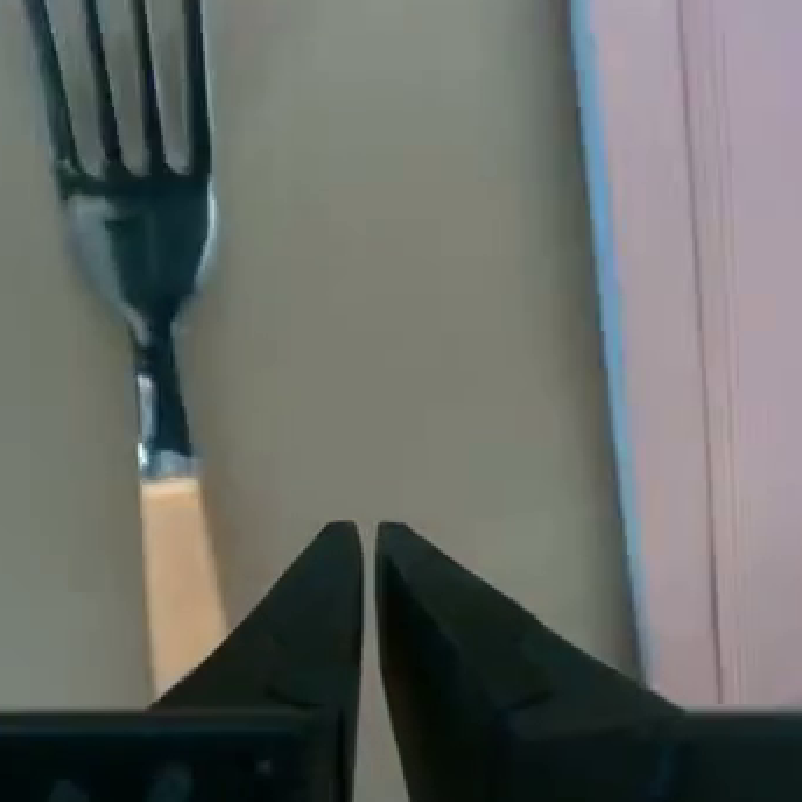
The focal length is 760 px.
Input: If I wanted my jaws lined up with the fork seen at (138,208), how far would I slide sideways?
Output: About 3.7cm left, I think.
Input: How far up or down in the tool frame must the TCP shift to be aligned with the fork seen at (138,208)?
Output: The gripper should go 4.6cm up.
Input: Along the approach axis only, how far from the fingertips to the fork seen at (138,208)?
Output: About 3.5cm, forward only.
